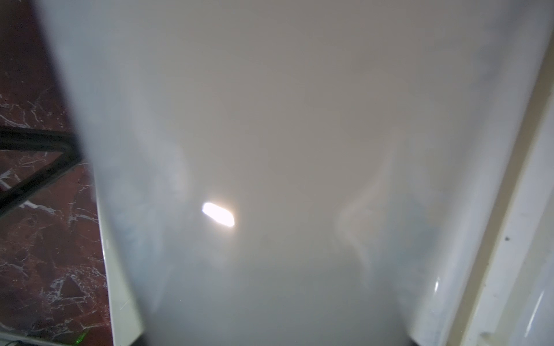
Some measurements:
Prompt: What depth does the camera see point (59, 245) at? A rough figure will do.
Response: 29 centimetres

